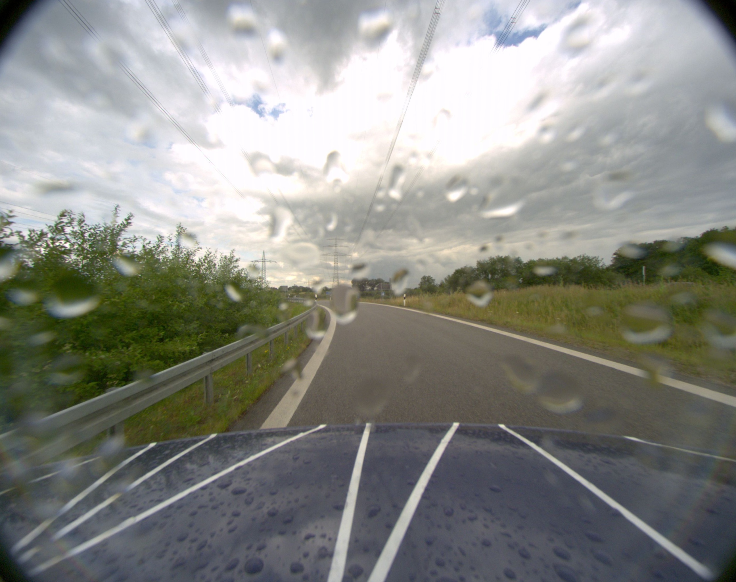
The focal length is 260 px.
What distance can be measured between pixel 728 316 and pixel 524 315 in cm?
701

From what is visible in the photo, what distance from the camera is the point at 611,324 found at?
9601 mm

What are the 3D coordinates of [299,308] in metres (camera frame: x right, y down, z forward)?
(-7.73, 1.59, 28.62)

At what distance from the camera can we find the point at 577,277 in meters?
44.5

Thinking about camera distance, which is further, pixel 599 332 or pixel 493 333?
pixel 599 332

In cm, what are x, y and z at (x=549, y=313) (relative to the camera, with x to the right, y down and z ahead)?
(832, 91, 1191)

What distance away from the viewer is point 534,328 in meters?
11.0

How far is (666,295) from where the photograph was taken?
33.8ft

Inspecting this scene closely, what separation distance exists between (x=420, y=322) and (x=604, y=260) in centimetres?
5116

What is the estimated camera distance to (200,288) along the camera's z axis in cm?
694

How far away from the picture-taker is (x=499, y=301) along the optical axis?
17062 millimetres

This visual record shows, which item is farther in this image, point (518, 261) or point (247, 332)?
point (518, 261)

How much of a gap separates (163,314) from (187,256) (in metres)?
3.96

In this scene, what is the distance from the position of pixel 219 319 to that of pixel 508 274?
189ft

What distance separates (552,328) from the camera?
9.56 meters

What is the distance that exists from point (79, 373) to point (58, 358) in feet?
2.78

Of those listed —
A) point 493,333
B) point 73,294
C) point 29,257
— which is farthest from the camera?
point 493,333

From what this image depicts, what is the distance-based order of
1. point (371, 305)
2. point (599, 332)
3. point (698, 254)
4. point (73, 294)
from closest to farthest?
point (73, 294)
point (599, 332)
point (371, 305)
point (698, 254)

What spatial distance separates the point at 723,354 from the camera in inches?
243

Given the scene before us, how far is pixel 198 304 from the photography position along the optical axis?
600cm

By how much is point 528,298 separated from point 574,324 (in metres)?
4.55

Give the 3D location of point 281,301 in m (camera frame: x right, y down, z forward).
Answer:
(-12.04, 1.04, 35.31)

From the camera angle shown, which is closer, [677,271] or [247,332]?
[247,332]
